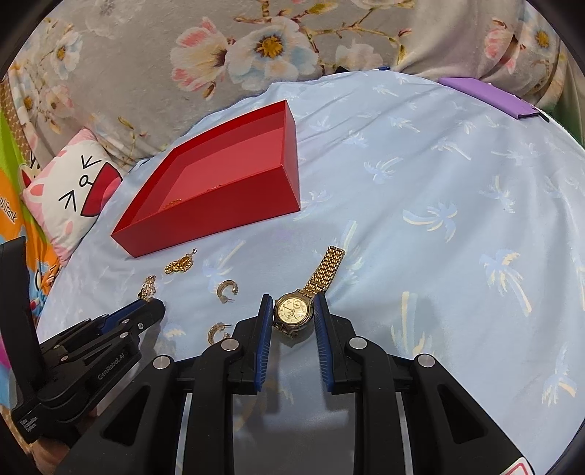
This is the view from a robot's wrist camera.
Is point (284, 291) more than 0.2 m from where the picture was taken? No.
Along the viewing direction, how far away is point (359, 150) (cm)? Roughly 24 cm.
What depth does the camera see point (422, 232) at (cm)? Roughly 15 cm.
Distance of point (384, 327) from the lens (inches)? Roughly 5 in.
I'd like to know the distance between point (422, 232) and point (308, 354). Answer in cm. Roughly 12 cm.
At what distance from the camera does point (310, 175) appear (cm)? Roughly 24 cm.
